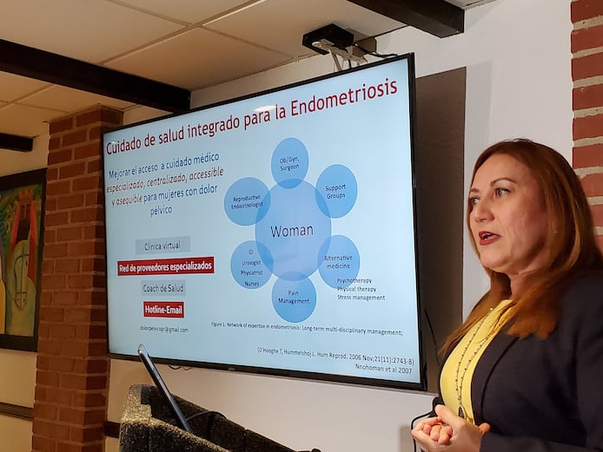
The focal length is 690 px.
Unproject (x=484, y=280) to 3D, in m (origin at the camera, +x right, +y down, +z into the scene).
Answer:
(0.57, 0.17, 2.13)

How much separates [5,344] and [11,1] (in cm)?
247

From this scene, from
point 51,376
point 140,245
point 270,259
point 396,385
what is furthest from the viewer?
point 51,376

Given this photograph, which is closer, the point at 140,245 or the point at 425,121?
the point at 425,121

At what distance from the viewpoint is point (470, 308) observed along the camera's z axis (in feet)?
7.12

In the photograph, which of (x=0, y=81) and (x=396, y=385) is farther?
(x=0, y=81)

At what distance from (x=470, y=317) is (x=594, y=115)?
70 cm

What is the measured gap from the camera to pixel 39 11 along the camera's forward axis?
7.91 ft

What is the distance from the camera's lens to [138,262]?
3033mm

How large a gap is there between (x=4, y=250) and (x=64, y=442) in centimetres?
138

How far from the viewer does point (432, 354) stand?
2.28 meters

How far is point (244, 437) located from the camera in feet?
5.40

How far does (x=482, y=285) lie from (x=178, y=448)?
1336 mm

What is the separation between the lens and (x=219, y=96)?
3.14 meters

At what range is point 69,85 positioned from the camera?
2.91m

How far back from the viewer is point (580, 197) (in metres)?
1.33

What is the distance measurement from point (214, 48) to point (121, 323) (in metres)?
1.28

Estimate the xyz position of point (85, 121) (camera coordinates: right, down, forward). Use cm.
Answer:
(-112, -54, 360)

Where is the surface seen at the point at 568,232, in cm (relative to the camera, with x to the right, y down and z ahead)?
(51, 1, 130)

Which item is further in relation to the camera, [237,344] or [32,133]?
[32,133]

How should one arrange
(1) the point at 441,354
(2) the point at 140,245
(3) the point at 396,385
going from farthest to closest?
(2) the point at 140,245, (3) the point at 396,385, (1) the point at 441,354

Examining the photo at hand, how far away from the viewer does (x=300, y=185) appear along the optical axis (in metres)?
2.42

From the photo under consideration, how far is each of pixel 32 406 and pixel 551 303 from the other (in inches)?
136
